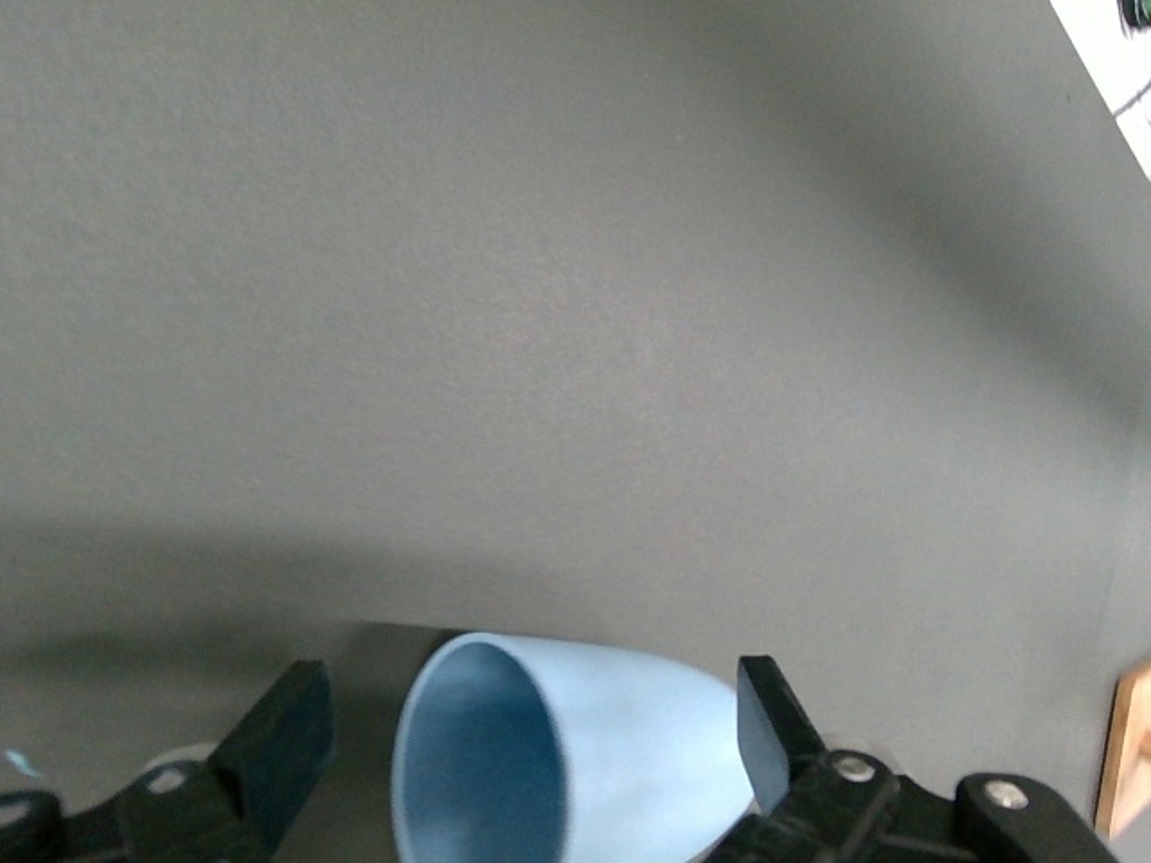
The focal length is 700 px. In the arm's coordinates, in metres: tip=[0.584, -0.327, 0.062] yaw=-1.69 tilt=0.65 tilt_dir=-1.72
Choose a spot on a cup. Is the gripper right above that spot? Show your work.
Cup: at (644, 790)
Spot straight below the gripper: (422, 624)
Gap right in the picture ~ 0.030 m
Gap up in the picture ~ -0.033 m
Picture right, in the arm's axes = (cos(yaw), sin(yaw)) = (cos(-1.69), sin(-1.69)) = (-0.119, -0.993)
Picture up, in the arm's axes = (-sin(yaw), cos(yaw)) = (0.993, -0.119)
Move = gap right * picture right + gap up * picture up = 0.030 * (-0.119, -0.993) + (-0.033) * (0.993, -0.119) = (-0.036, -0.026) m
Target = tip + move = (0.584, -0.327) + (-0.036, -0.026) = (0.548, -0.353) m
Distance to move = sqrt((-0.036)**2 + (-0.026)**2) = 0.044 m
Lined up (within 0.02 m)? 0.044 >= 0.02, so no
